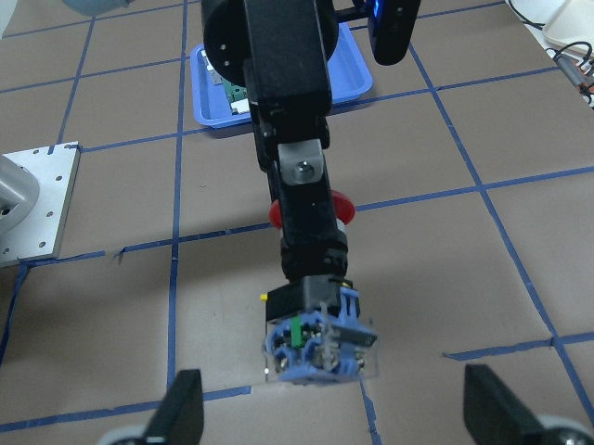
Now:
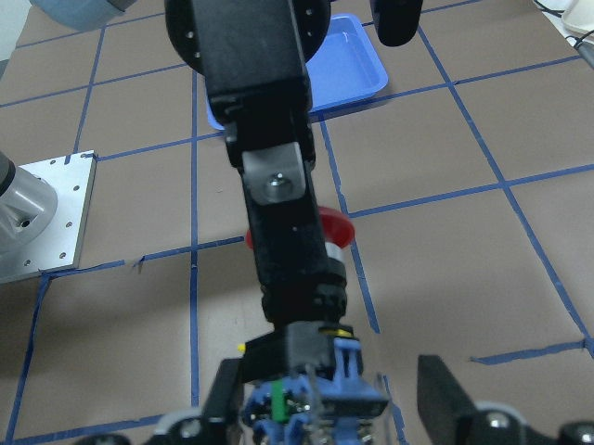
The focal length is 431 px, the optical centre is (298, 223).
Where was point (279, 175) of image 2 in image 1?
moved
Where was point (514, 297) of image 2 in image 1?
[487, 295]
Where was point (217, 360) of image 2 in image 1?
[194, 349]
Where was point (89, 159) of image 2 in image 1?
[73, 150]
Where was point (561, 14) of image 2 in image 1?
[542, 27]
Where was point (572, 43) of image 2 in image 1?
[551, 55]
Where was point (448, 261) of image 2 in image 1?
[425, 260]
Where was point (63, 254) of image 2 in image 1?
[43, 243]
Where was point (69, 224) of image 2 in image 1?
[50, 214]
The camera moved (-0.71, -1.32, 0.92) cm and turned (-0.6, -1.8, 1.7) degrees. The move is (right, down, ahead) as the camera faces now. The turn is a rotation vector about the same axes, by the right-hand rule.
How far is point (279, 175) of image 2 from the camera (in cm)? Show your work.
Same point in image 1: it moved, so can't triangulate
Depth by eye ≈ 24.6 cm
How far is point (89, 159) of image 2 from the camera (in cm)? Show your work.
Same point in image 1: (73, 150)
Lens distortion: small
Corrected for the turn = (73, 150) rotated by (0.6, 1.8, -1.7) degrees = (87, 153)
Shift in y = 153 - 159 = -6 px, too small to triangulate
Depth by eye ≈ 78.9 cm
